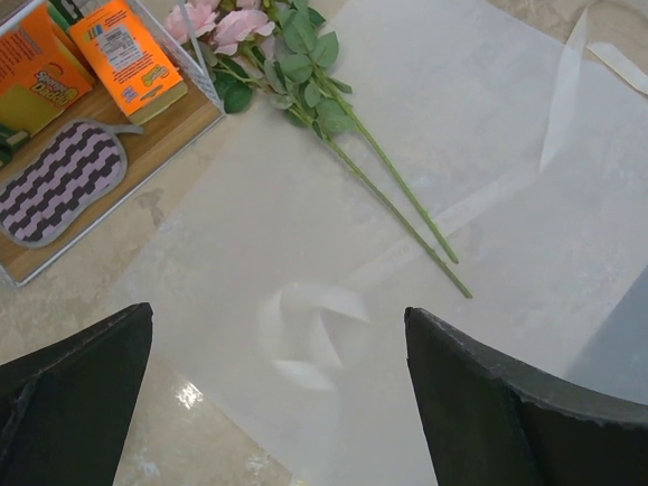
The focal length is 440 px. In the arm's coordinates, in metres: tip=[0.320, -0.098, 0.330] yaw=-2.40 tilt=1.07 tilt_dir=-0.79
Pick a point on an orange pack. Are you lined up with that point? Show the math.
Orange pack: pixel (112, 38)
Where the gripper would land if it went straight down: (307, 334)
Offset right in the picture ≈ -0.207 m
Offset up in the picture ≈ 0.305 m
Picture right, in the arm's axes = (cos(yaw), sin(yaw)) = (cos(-2.40), sin(-2.40)) = (-0.737, -0.675)
Picture up, in the arm's axes = (-sin(yaw), cos(yaw)) = (0.675, -0.737)
Move = offset right * picture right + offset up * picture up = -0.207 * (-0.737, -0.675) + 0.305 * (0.675, -0.737) = (0.358, -0.085) m
Goal = tip + move = (0.320, -0.098) + (0.358, -0.085) = (0.678, -0.183) m
Distance to move = sqrt(0.358^2 + (-0.085)^2) = 0.368 m
Lined up (within 0.02 m)? 0.368 >= 0.02, so no
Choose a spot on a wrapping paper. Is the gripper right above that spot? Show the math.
Wrapping paper: pixel (279, 279)
Where the gripper would land if it went straight down: (307, 334)
Offset right in the picture ≈ -0.031 m
Offset up in the picture ≈ 0.057 m
Picture right, in the arm's axes = (cos(yaw), sin(yaw)) = (cos(-2.40), sin(-2.40)) = (-0.737, -0.675)
Picture up, in the arm's axes = (-sin(yaw), cos(yaw)) = (0.675, -0.737)
Move = offset right * picture right + offset up * picture up = -0.031 * (-0.737, -0.675) + 0.057 * (0.675, -0.737) = (0.061, -0.021) m
Goal = tip + move = (0.320, -0.098) + (0.061, -0.021) = (0.381, -0.119) m
Distance to move = sqrt(0.061^2 + (-0.021)^2) = 0.065 m
Lined up (within 0.02 m)? 0.065 >= 0.02, so no
